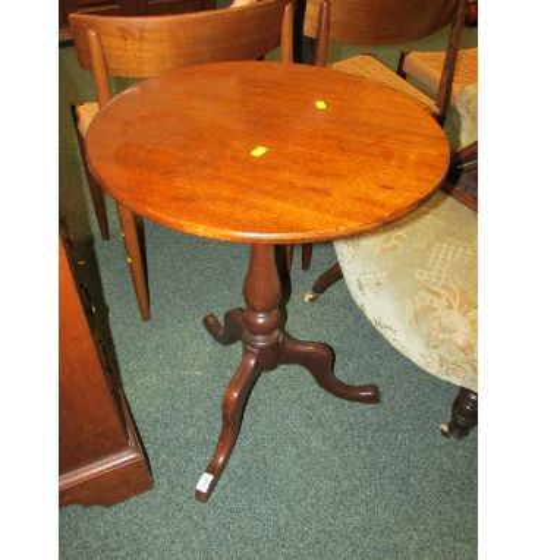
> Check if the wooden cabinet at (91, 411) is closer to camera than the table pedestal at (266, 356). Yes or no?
yes
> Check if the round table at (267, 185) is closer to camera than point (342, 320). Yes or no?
yes
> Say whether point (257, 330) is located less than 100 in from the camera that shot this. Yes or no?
yes
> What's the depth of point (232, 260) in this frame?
It's roughly 190.8 cm from the lens.
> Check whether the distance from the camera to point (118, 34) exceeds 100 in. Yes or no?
no
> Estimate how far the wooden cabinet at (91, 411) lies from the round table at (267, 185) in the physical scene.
About 49.3 cm.
